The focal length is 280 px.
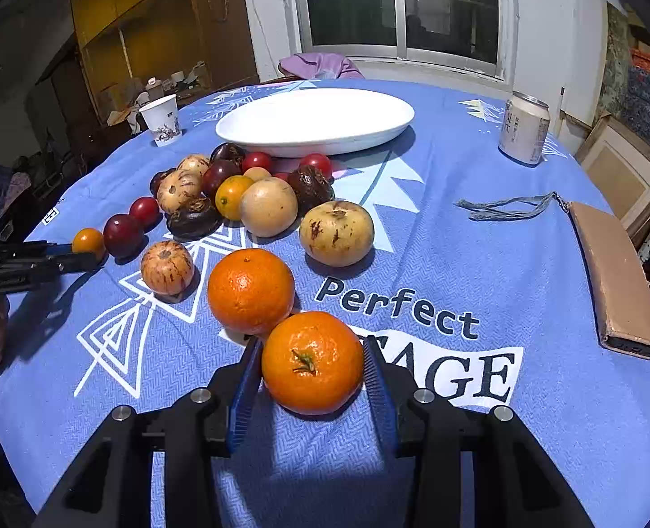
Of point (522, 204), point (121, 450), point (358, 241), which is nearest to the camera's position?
point (121, 450)

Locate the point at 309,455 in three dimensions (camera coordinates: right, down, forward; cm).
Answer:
(-0.6, 8.3, 9.9)

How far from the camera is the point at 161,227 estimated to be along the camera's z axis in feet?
0.754

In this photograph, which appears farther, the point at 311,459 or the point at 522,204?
the point at 522,204

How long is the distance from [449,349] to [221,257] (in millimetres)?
164

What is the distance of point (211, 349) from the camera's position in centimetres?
14.1

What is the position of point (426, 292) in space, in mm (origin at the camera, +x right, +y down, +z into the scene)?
(60, 16, 155)

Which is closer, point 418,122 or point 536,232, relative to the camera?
point 536,232

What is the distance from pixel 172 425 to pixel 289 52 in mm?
1661

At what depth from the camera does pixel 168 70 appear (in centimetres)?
128.3

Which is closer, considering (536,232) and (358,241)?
(358,241)

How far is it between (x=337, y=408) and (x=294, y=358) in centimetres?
3.0

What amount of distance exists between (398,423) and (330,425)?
2.06 inches

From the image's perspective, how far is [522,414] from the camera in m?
0.098

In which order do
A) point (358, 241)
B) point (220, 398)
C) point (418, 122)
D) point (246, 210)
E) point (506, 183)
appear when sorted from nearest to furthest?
point (220, 398) < point (358, 241) < point (246, 210) < point (506, 183) < point (418, 122)

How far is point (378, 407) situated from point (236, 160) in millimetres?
252

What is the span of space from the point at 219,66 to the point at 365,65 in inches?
28.98

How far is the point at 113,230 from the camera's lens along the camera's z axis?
18.4cm

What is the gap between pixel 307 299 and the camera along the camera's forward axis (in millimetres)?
163

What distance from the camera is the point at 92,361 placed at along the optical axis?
128 millimetres

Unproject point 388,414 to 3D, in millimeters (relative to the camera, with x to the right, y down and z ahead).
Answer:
(19, 45, 73)

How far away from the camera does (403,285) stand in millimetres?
159

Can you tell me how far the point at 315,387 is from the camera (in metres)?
0.098
